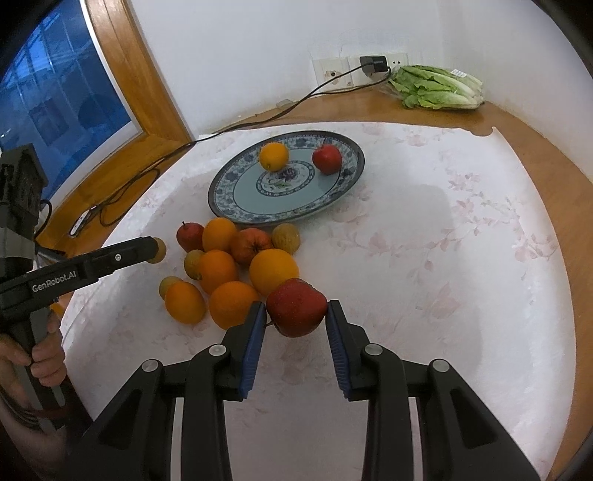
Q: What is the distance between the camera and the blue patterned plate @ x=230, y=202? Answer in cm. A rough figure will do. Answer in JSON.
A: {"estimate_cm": 24}
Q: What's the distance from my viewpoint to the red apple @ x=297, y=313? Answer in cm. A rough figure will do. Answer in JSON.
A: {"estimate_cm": 11}
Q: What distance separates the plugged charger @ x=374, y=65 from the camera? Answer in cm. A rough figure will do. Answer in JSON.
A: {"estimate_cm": 36}
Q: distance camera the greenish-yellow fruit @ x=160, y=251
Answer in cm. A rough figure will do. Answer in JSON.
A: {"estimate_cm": 17}
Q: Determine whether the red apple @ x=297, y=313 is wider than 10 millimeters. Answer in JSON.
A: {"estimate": true}
